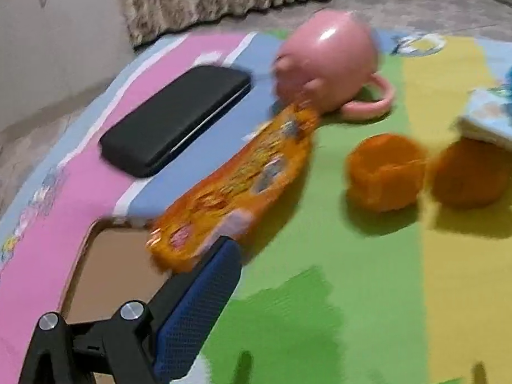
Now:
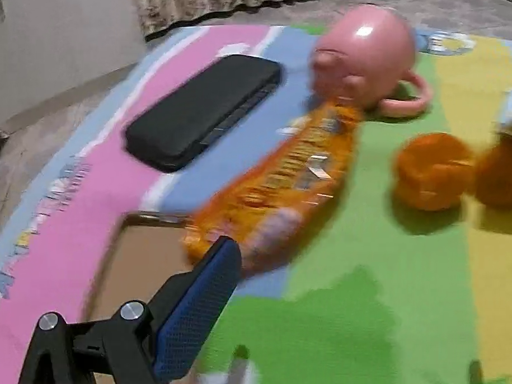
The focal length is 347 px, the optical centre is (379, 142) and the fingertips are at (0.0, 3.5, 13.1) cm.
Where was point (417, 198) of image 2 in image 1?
[366, 199]
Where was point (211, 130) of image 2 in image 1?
[182, 137]
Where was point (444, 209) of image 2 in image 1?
[395, 210]
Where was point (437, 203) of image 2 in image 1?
[387, 204]
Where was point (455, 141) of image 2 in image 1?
[407, 142]
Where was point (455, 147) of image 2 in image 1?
[408, 148]
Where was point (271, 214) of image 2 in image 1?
[228, 216]
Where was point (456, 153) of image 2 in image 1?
[410, 153]
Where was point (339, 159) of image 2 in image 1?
[295, 163]
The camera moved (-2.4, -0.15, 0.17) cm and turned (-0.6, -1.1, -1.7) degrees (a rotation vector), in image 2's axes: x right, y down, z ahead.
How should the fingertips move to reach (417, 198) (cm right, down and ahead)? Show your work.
Same point in image 1: (366, 199)
Lens distortion: small
Corrected for the turn = (366, 199) rotated by (0.6, 1.1, 1.7) degrees = (371, 195)
Disparity in x = 371 − 417 = -46 px
Pixels from centre = 371 − 379 = -8 px
Depth = (focal length × move right − pixels from centre × move ahead) / disparity = (347 × (-2.4) − (-8) × 0.17) / (-46) = (-832.8 − (-1.36)) / (-46) = -831.44 / (-46) = 18.1 cm
Right of the camera = (x − centre x) × depth / focal length = (417 − 379) × 18.1 / 347 = 2.0 cm
Down from the camera = (y − centre y) × depth / focal length = (198 − 142) × 18.1 / 347 = 2.9 cm
Offset = (right, down, depth) − fingertips = (2.0, 2.9, 18.1) − (0.0, 3.5, 13.1) = (2.0, -0.6, 5.0) cm
Between the fingers? no
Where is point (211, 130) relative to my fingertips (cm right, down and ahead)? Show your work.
Same point in image 1: (182, 137)
Lens distortion: too large to triangulate
Depth ≈ 23.8 cm
Right of the camera ≈ -12.6 cm
Down from the camera ≈ -0.9 cm
Offset = (right, down, depth) − fingertips = (-12.6, -0.9, 23.8) − (0.0, 3.5, 13.1) = (-12.6, -4.4, 10.7) cm
Between the fingers? no
